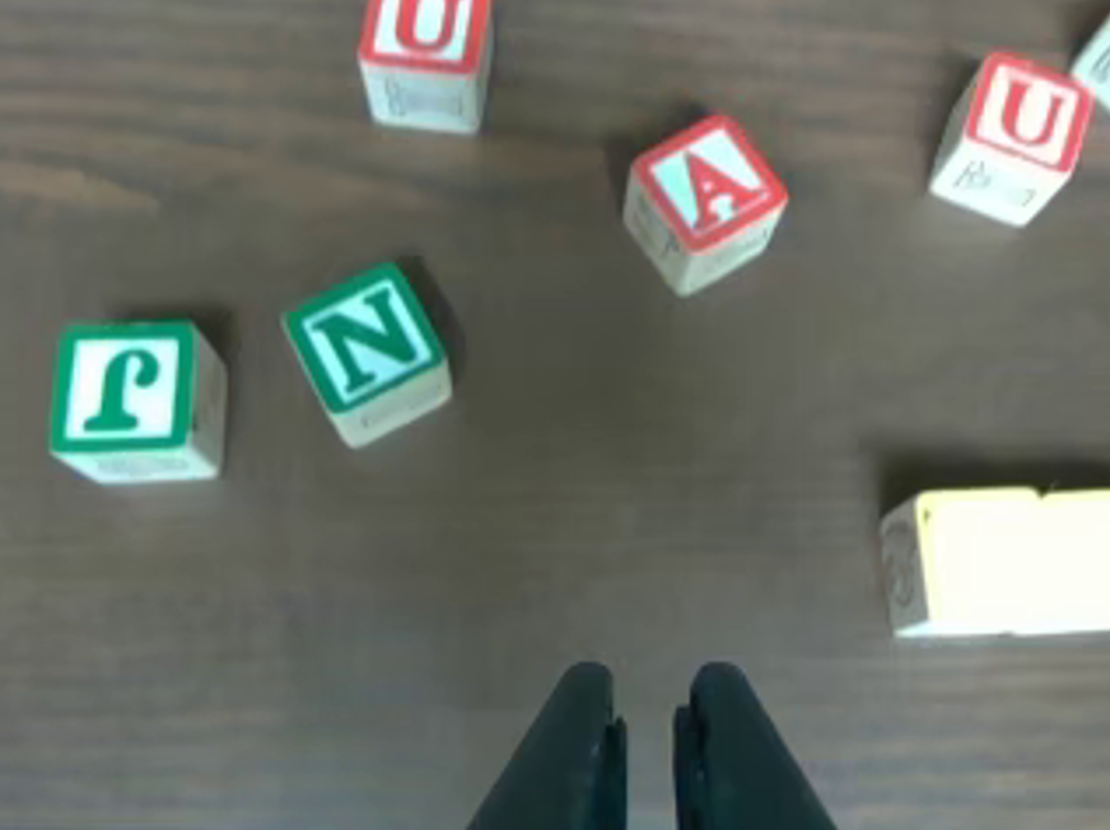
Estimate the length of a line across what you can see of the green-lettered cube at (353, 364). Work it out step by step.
Real span ≈ 3.0 cm
Opposite edges: (312, 386), (429, 325)
Apparent span = sqrt((429 - 312)^2 + (386 - 325)^2) = 132 px
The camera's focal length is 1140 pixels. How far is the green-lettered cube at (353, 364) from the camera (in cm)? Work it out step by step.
Depth = focal length * real span / apparent span = 1140 * 3.0 / 132 = 25.9 cm
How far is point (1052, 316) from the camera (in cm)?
31.2
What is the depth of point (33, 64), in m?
0.309
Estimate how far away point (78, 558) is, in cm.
26.6
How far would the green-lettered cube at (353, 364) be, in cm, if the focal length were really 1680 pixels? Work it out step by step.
Depth = focal length * real span / apparent span = 1680 * 3.0 / 132 = 38.2 cm
